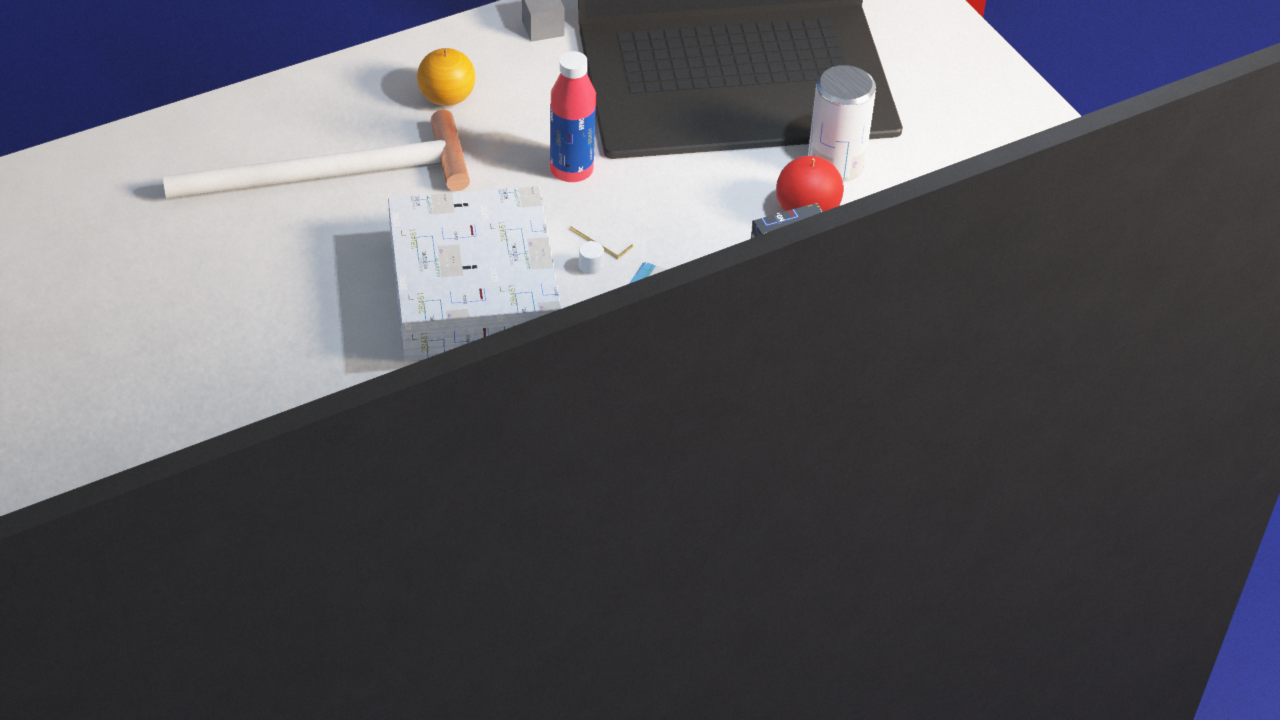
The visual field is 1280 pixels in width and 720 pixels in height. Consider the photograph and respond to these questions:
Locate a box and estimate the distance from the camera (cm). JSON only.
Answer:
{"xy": [469, 266], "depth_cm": 238.2}

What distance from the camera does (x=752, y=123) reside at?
262.2cm

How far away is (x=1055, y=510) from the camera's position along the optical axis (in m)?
2.344

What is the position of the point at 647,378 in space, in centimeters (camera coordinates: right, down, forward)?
(0.6, 1.5, 183.2)

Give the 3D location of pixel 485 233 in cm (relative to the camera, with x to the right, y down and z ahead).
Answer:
(-16.5, -13.5, 241.6)

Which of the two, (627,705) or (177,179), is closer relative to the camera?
(627,705)

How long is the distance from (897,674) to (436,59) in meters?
0.873

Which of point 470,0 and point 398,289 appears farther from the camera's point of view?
point 470,0

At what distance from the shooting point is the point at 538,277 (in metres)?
2.374

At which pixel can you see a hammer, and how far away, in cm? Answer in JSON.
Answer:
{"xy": [335, 164], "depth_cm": 253.8}

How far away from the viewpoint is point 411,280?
2365 millimetres

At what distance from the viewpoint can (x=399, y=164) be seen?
100.58 inches

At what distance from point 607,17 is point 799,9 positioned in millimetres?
237

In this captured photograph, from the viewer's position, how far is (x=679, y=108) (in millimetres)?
2635

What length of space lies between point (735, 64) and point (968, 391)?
73.3 centimetres

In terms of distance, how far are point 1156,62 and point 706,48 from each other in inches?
61.07

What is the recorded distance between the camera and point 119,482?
1.618m

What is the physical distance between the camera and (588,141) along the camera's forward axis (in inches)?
99.47

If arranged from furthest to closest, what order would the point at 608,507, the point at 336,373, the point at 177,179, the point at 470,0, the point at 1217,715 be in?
1. the point at 470,0
2. the point at 1217,715
3. the point at 177,179
4. the point at 336,373
5. the point at 608,507
